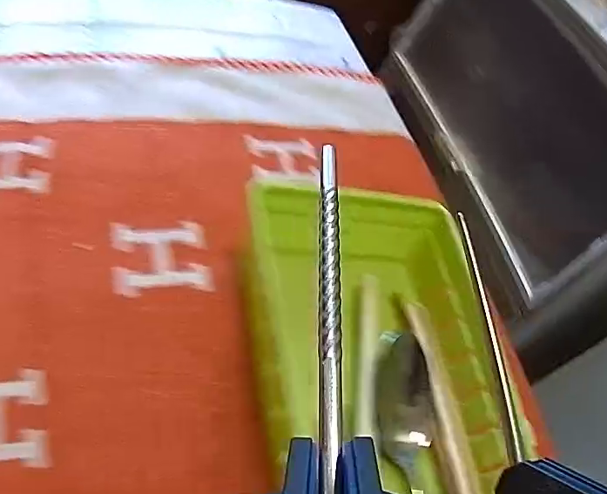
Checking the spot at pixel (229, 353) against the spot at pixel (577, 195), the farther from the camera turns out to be the spot at pixel (577, 195).
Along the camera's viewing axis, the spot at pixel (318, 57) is 45.2 centimetres out.
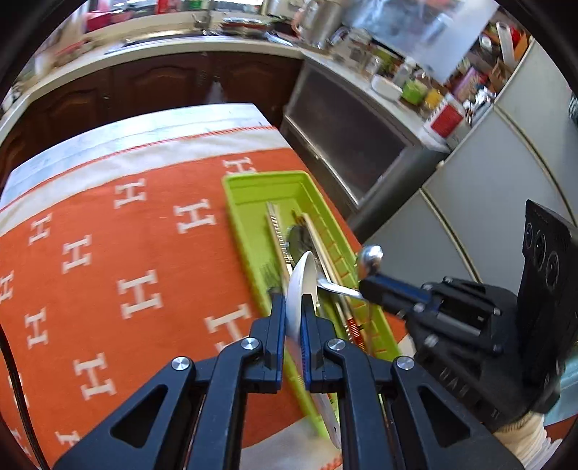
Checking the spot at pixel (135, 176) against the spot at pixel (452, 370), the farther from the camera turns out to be the spot at pixel (135, 176).
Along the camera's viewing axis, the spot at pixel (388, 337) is 20.9 centimetres out.
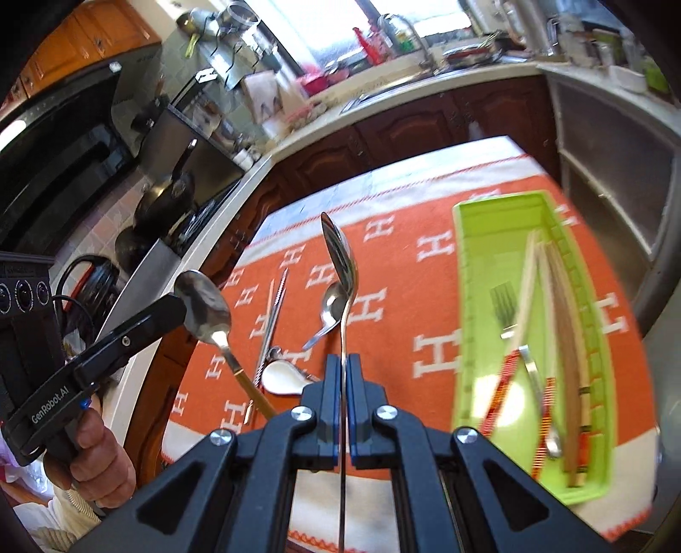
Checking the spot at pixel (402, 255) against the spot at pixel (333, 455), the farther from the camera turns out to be the spot at pixel (402, 255).
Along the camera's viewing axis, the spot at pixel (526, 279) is 20.6 centimetres out.
